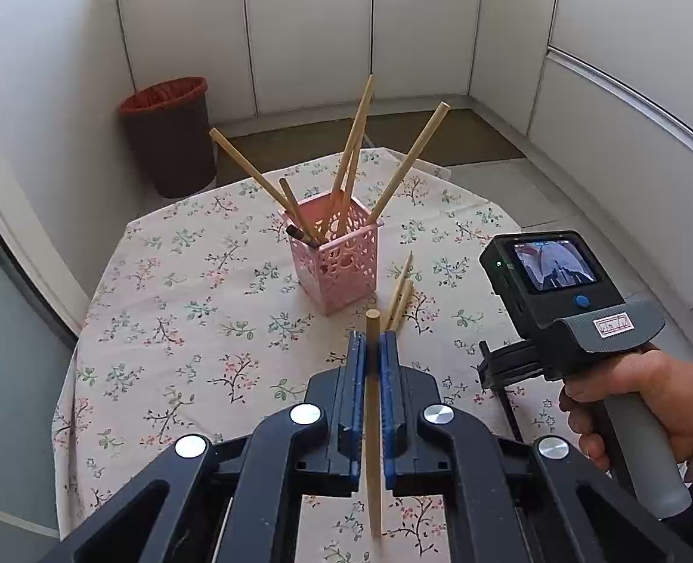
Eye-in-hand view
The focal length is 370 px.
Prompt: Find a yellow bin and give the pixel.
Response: I don't see any yellow bin in this image.

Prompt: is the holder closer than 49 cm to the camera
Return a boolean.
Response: true

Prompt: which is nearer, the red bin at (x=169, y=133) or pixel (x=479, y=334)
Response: pixel (x=479, y=334)

